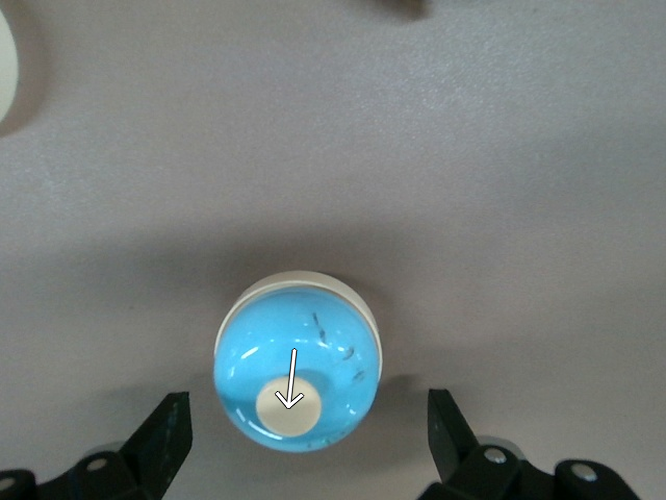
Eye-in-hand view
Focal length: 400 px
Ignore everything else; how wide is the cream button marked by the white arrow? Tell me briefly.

19 mm

